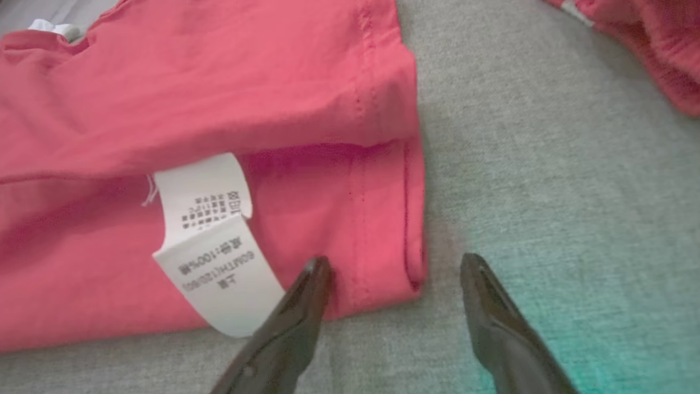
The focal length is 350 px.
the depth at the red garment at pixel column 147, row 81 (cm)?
19.2 cm
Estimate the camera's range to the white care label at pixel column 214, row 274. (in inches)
3.7 in
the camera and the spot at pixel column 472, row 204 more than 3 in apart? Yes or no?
Yes
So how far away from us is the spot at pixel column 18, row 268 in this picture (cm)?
13.0 cm
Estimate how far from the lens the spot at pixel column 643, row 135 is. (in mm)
102 mm
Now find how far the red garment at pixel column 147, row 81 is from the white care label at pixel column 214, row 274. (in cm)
14.0 cm
